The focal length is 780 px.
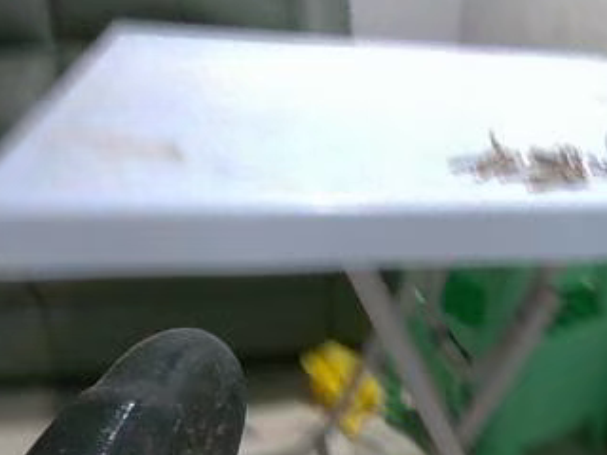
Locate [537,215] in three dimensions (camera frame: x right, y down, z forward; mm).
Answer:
(152, -9, 489)

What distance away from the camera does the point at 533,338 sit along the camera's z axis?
79.0 cm

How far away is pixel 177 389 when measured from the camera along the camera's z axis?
0.08 m

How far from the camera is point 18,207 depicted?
0.46 metres

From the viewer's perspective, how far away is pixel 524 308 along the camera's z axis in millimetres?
791

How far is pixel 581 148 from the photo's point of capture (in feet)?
2.05

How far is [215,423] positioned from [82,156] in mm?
496

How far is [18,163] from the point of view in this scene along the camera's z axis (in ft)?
1.76

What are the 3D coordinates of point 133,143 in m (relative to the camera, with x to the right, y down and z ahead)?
(-0.121, -0.060, 0.598)

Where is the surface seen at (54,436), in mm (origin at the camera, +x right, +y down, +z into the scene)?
(-23, 20, 74)

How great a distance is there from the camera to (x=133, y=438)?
7.3cm

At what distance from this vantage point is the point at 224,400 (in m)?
0.10

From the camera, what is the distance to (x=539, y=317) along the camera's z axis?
0.78 m

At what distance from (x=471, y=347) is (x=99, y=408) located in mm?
1151
